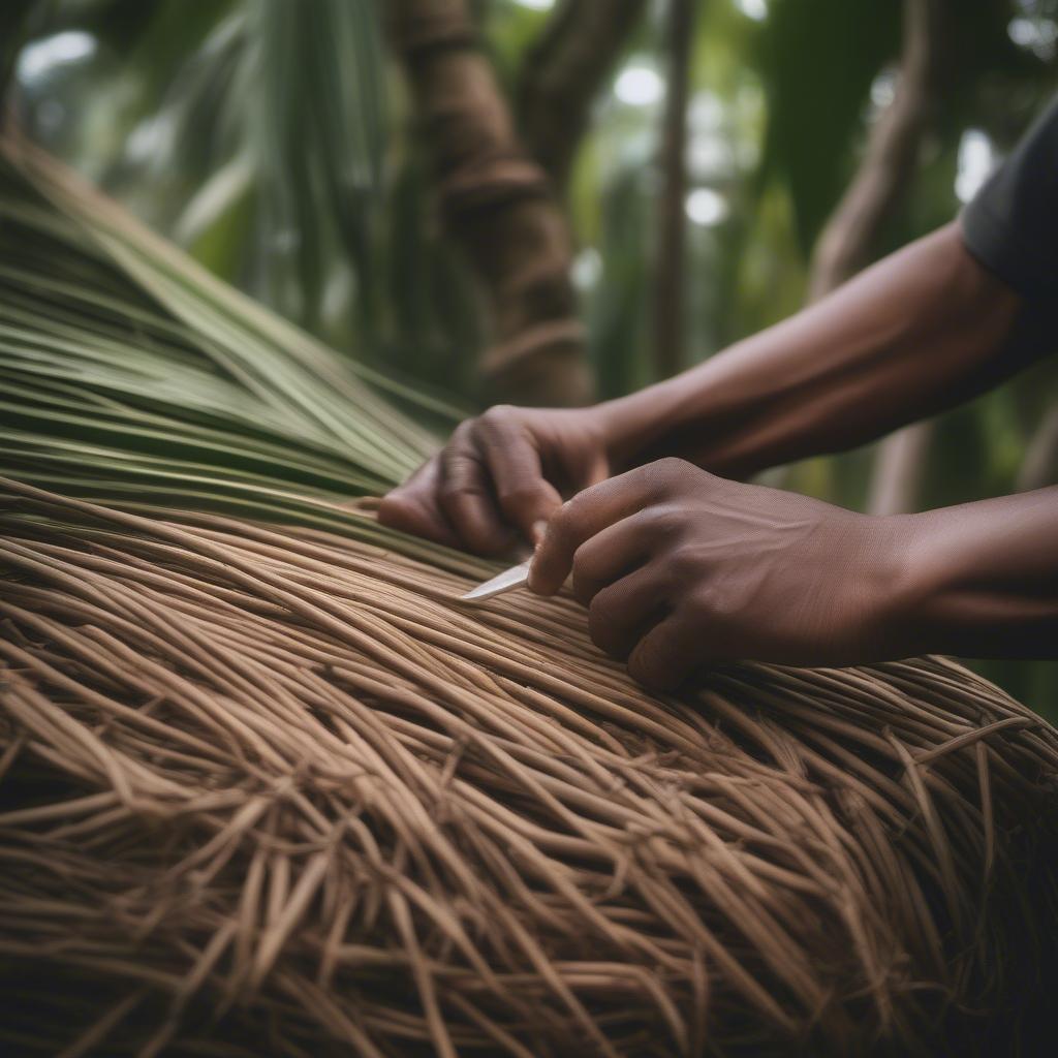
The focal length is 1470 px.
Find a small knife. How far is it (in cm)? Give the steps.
Location: (500, 583)
Opposite edges: (465, 600), (531, 564)
Apparent size = √((531 - 465)² + (600 - 564)²) = 75 px
Real size ≈ 2.7 cm
Depth = focal length · real size / apparent size = 1470 · 2.7 / 75 = 52.9 cm
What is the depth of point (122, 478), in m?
0.53
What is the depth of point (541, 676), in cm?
48.7
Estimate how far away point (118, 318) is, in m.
0.65
